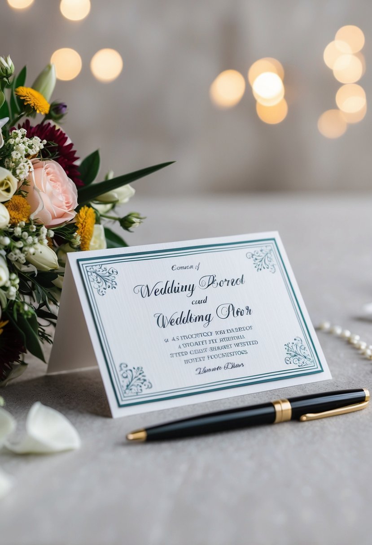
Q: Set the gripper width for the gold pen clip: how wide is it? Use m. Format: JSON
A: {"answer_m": 0.004}
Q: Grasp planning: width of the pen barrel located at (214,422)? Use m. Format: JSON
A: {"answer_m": 0.010}
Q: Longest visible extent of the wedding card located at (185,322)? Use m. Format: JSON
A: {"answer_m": 0.148}
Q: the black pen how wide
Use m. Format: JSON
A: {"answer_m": 0.009}
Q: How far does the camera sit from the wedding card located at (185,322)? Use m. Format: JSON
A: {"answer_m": 0.426}
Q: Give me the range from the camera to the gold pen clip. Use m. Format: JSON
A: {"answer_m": 0.409}
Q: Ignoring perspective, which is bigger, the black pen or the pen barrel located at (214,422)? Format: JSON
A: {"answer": "black pen"}
